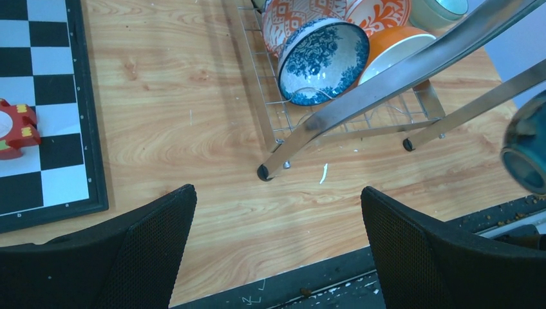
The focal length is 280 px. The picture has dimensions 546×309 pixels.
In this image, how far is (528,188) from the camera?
28.8cm

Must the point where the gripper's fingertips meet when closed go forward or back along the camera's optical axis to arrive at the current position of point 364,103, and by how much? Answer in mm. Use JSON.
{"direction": "forward", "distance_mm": 67}

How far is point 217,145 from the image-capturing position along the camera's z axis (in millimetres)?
355

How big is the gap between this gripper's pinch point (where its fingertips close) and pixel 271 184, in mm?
213

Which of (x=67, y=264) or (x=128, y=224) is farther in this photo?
(x=128, y=224)

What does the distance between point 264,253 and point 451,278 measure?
0.275 m

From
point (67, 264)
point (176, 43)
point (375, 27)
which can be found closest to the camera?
point (67, 264)

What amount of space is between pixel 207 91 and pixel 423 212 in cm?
37.1

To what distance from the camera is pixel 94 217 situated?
0.282 meters

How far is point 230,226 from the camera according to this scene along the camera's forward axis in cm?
32.5

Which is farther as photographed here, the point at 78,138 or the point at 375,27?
the point at 375,27

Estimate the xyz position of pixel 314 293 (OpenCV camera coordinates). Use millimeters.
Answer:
(45, 165, 337)

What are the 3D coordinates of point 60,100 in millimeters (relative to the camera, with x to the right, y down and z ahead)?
(-230, -60, 290)

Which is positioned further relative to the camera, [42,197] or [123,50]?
[123,50]

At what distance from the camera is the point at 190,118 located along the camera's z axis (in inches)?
13.98

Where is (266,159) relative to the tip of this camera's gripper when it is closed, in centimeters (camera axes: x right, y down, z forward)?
(-1.3, -1.5, 19.3)

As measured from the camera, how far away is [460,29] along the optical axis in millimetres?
168

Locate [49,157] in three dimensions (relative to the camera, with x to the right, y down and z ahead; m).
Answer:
(-0.223, 0.000, 0.269)

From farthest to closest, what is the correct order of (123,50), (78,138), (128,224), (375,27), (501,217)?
1. (501,217)
2. (375,27)
3. (123,50)
4. (78,138)
5. (128,224)

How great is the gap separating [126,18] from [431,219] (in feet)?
1.415

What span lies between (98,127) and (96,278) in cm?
29.6

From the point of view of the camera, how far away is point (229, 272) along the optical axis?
0.307 m

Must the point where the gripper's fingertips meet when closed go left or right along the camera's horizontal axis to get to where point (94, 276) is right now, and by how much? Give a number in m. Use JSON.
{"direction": "left", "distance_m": 0.046}

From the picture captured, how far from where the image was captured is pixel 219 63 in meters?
0.398

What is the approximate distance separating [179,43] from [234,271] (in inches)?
12.21

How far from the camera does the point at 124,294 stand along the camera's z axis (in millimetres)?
84

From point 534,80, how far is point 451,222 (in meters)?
0.255
